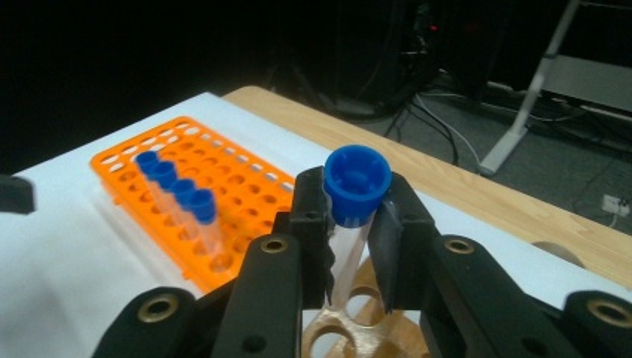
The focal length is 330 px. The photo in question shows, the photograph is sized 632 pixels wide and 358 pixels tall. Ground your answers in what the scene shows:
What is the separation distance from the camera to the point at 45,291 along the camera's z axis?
0.925 ft

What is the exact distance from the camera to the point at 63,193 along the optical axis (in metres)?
0.378

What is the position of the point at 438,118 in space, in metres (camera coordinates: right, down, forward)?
(0.650, -0.315, 1.702)

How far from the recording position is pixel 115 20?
930mm

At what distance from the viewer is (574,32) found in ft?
4.700

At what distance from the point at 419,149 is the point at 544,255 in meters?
1.259

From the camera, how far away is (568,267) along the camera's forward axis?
0.291 m

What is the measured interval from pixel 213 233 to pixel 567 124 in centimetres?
194.6

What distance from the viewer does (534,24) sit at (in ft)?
5.519

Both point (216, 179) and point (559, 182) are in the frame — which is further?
point (559, 182)

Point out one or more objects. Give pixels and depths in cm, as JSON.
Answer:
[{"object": "blue cap", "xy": [356, 185], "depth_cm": 8.0}]

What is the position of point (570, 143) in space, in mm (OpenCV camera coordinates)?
(1183, -160, 1492)

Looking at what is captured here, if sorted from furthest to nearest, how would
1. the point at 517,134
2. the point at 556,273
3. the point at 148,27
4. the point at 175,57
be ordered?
the point at 517,134 > the point at 175,57 > the point at 148,27 > the point at 556,273

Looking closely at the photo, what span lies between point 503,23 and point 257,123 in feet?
4.211

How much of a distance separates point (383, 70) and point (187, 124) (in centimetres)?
128.6

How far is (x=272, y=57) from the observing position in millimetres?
1554

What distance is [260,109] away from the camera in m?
0.558

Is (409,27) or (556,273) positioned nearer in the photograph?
(556,273)
